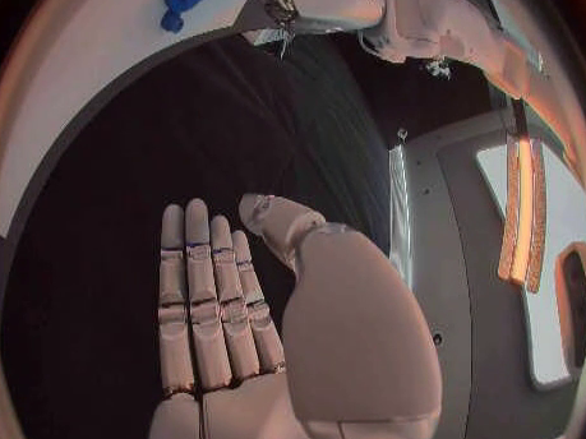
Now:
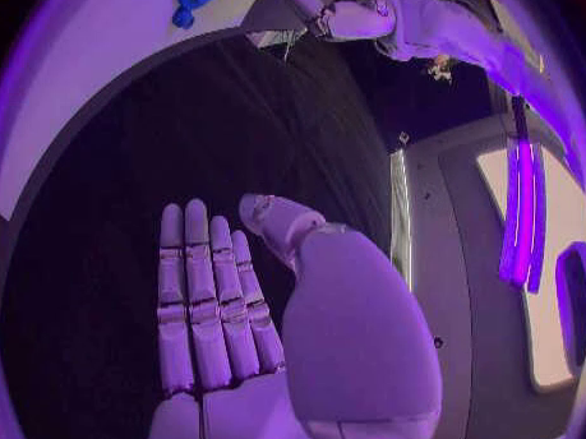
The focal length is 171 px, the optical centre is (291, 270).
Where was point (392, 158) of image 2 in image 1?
[391, 155]
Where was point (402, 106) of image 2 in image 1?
[401, 103]
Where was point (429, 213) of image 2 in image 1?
[428, 211]
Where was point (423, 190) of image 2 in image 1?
[422, 188]
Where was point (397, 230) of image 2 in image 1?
[396, 229]
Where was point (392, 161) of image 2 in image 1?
[391, 157]
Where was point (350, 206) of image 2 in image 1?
[349, 204]
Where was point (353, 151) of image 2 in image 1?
[351, 149]
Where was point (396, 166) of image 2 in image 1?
[395, 163]
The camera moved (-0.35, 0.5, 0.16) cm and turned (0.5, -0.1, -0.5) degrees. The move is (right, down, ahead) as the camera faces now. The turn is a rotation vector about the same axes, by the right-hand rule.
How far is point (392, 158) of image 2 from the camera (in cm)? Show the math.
In image 1: (391, 155)
Lens distortion: too large to triangulate
Depth by eye ~ 217.8 cm
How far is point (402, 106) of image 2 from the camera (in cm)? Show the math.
In image 1: (401, 103)
Lens distortion: too large to triangulate
Depth by eye ~ 180.4 cm
